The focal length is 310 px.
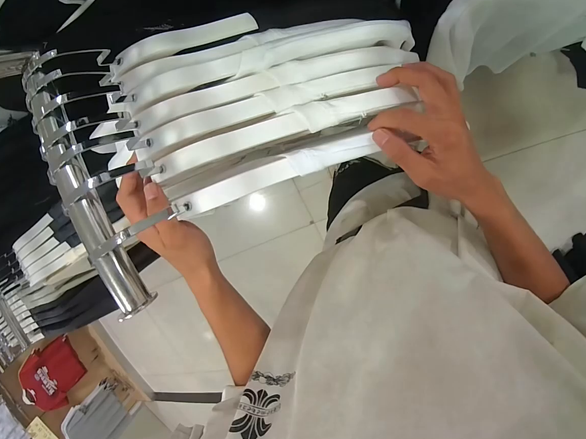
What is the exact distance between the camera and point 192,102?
24.9 centimetres

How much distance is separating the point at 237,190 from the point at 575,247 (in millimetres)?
1603

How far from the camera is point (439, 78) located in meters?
0.25

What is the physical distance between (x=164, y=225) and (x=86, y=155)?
29.0cm

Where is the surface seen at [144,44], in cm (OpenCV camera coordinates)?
(-13.1, -15.5, 22.0)

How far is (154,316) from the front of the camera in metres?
2.24

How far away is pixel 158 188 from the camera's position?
26.3 centimetres

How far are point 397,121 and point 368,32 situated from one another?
0.10 meters

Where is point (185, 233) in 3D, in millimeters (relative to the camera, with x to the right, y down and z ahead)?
(-99, 12, 277)

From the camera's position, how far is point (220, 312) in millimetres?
329

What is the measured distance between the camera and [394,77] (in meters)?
0.26

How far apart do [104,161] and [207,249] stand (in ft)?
0.86

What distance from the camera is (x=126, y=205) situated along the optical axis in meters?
0.27

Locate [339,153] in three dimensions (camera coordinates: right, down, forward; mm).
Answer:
(41, -61, 280)

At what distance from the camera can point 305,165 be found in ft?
0.92

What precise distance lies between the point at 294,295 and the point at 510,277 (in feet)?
0.85

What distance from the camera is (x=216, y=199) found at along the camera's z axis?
10.14 inches
